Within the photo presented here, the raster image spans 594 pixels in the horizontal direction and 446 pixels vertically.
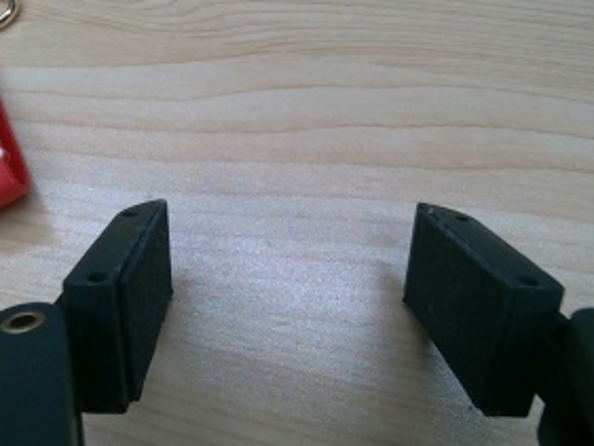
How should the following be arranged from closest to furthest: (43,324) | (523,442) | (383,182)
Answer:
(43,324) → (523,442) → (383,182)

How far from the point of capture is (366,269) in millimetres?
115

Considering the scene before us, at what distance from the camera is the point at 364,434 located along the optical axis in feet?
0.32

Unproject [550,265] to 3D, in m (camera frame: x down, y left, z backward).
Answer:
(0.011, -0.063, -0.120)

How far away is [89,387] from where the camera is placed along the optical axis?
0.07 m

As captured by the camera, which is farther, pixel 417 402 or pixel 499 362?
pixel 417 402

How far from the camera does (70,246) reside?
0.357 feet

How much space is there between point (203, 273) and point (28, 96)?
80 mm

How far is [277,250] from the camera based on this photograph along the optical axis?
4.52 inches

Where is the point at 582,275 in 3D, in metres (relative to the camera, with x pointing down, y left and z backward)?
(0.013, -0.070, -0.119)

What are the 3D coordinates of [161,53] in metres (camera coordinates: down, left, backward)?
(-0.054, 0.043, -0.143)

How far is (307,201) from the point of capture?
122 mm

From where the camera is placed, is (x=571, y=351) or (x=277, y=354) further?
(x=277, y=354)

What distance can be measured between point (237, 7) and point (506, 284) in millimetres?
132

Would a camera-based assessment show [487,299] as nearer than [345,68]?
Yes

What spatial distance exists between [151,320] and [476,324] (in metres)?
0.05

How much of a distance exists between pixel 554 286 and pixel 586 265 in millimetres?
63

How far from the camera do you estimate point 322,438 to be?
3.76 inches

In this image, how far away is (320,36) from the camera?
154mm

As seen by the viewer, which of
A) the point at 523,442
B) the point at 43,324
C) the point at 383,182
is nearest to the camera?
the point at 43,324

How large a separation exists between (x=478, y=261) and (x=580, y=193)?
7.5 cm

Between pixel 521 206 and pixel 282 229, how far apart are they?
0.211ft

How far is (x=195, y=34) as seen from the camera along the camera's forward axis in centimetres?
14.9
